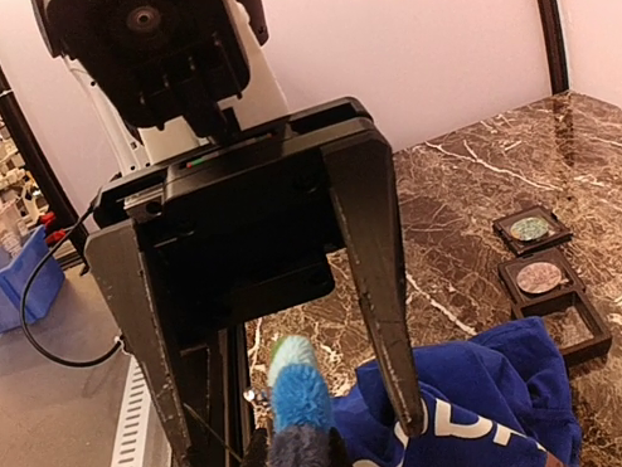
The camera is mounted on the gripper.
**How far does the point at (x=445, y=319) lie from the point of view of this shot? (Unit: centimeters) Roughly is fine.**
about 39 centimeters

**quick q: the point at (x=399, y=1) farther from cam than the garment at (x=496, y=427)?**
yes

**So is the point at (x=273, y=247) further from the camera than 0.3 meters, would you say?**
no

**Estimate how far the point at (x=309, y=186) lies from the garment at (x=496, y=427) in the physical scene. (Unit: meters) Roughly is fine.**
about 0.13 meters

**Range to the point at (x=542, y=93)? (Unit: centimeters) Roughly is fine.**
about 76 centimeters

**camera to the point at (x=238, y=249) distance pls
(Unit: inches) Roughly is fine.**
about 6 inches

